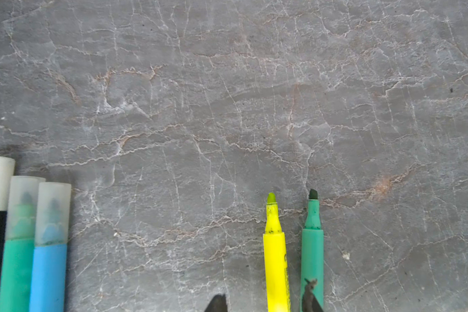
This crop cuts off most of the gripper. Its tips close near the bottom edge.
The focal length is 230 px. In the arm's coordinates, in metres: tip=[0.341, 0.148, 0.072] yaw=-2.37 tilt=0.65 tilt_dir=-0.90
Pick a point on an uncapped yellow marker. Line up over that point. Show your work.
Uncapped yellow marker: pixel (275, 264)
Going straight down, the gripper lands at: (252, 275)
Offset right in the image ≈ 0.014 m
Offset up in the image ≈ 0.009 m
Image right, in the arm's axes = (cos(yaw), sin(yaw)) = (cos(-2.37), sin(-2.37)) = (-0.717, -0.697)
Image up, in the arm's axes = (-sin(yaw), cos(yaw)) = (0.697, -0.717)
Move = offset right · image right + offset up · image up = 0.014 · (-0.717, -0.697) + 0.009 · (0.697, -0.717) = (-0.004, -0.016) m
Goal = tip + move = (0.341, 0.148) + (-0.004, -0.016) = (0.337, 0.132) m
Length of the move = √((-0.004)² + (-0.016)²) = 0.016 m
Lined up to begin with (within 0.02 m)? 0.016 < 0.02, so yes
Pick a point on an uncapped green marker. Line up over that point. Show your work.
Uncapped green marker: pixel (312, 251)
Going straight down, the gripper lands at: (252, 275)
Offset right in the image ≈ 0.039 m
Offset up in the image ≈ 0.016 m
Image right, in the arm's axes = (cos(yaw), sin(yaw)) = (cos(-2.37), sin(-2.37)) = (-0.717, -0.697)
Image up, in the arm's axes = (-sin(yaw), cos(yaw)) = (0.697, -0.717)
Move = offset right · image right + offset up · image up = 0.039 · (-0.717, -0.697) + 0.016 · (0.697, -0.717) = (-0.017, -0.039) m
Goal = tip + move = (0.341, 0.148) + (-0.017, -0.039) = (0.324, 0.109) m
Length of the move = √((-0.017)² + (-0.039)²) = 0.043 m
Lined up to begin with (within 0.02 m)? 0.043 ≥ 0.02, so no
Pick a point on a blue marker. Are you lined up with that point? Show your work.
Blue marker: pixel (45, 299)
Going straight down, the gripper lands at: (252, 275)
Offset right in the image ≈ -0.122 m
Offset up in the image ≈ -0.007 m
Image right, in the arm's axes = (cos(yaw), sin(yaw)) = (cos(-2.37), sin(-2.37)) = (-0.717, -0.697)
Image up, in the arm's axes = (-sin(yaw), cos(yaw)) = (0.697, -0.717)
Move = offset right · image right + offset up · image up = -0.122 · (-0.717, -0.697) + (-0.007) · (0.697, -0.717) = (0.083, 0.090) m
Goal = tip + move = (0.341, 0.148) + (0.083, 0.090) = (0.424, 0.238) m
Length of the move = √(0.083² + 0.090²) = 0.122 m
Lined up (within 0.02 m)? 0.122 ≥ 0.02, so no
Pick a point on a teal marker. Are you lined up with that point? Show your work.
Teal marker: pixel (15, 291)
Going straight down, the gripper lands at: (252, 275)
Offset right in the image ≈ -0.137 m
Offset up in the image ≈ -0.003 m
Image right, in the arm's axes = (cos(yaw), sin(yaw)) = (cos(-2.37), sin(-2.37)) = (-0.717, -0.697)
Image up, in the arm's axes = (-sin(yaw), cos(yaw)) = (0.697, -0.717)
Move = offset right · image right + offset up · image up = -0.137 · (-0.717, -0.697) + (-0.003) · (0.697, -0.717) = (0.096, 0.098) m
Goal = tip + move = (0.341, 0.148) + (0.096, 0.098) = (0.437, 0.246) m
Length of the move = √(0.096² + 0.098²) = 0.137 m
Lined up (within 0.02 m)? 0.137 ≥ 0.02, so no
